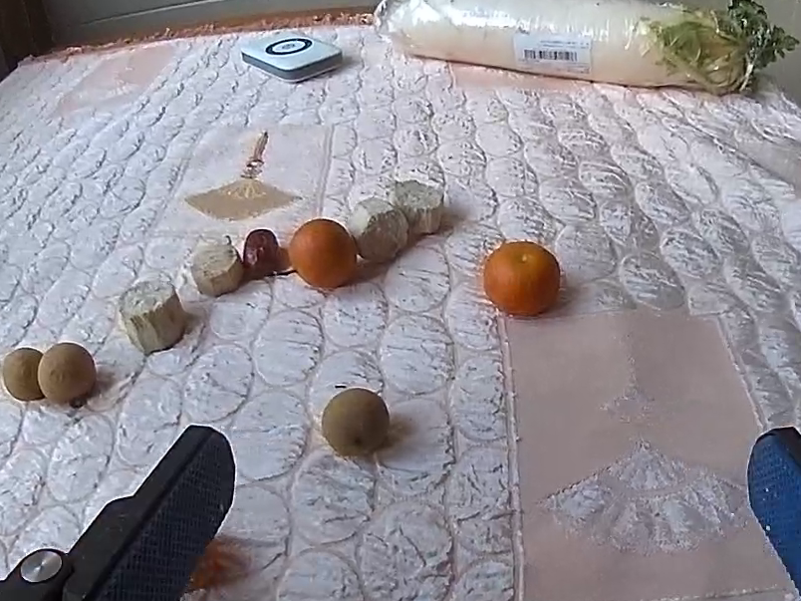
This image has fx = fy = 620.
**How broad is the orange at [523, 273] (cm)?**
3 cm.

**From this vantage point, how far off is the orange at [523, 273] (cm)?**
26 cm.

